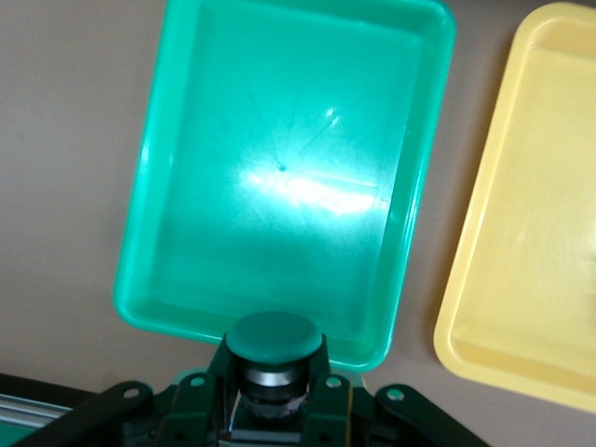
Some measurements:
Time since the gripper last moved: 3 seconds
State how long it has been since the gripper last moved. 3 seconds
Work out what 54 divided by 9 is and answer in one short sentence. 54 divided by 9 is 6.
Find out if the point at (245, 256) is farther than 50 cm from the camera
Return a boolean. False
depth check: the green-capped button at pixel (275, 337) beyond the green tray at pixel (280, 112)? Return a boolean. False
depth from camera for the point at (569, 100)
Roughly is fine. Approx. 33 cm.
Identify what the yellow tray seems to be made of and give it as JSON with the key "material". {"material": "plastic"}
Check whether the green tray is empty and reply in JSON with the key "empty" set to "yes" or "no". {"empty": "yes"}
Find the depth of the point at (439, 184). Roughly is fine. Approx. 34 cm.
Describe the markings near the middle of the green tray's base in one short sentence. Faint thin lines spread outward from a small dot near the middle.
